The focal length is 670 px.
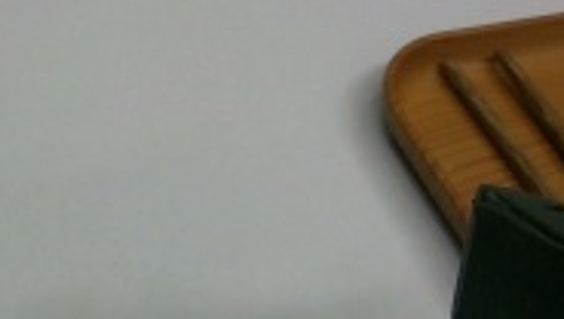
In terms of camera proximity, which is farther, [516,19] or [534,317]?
[516,19]

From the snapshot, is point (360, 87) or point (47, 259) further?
point (360, 87)

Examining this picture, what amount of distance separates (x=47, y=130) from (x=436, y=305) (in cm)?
12.5

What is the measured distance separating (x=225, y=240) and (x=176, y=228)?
0.01 metres

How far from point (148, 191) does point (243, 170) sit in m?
0.03

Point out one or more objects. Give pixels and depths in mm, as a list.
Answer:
- white mat [114,139]: 205 mm

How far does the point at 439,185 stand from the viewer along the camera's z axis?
19.9 cm

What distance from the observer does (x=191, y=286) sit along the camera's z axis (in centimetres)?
17.5

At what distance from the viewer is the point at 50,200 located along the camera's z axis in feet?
0.61

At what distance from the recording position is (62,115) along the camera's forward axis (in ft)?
0.68

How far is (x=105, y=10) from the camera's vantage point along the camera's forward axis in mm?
248

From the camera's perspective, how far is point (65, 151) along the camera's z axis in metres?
0.20

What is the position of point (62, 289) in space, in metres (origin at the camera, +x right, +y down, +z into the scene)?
(-0.057, 0.034, 0.167)

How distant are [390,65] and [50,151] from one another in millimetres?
113

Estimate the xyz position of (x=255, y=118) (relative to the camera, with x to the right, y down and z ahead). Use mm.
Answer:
(-9, -13, 221)

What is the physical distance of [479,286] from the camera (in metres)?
0.10

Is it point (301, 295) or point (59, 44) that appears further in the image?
point (59, 44)

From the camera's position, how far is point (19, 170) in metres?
0.19
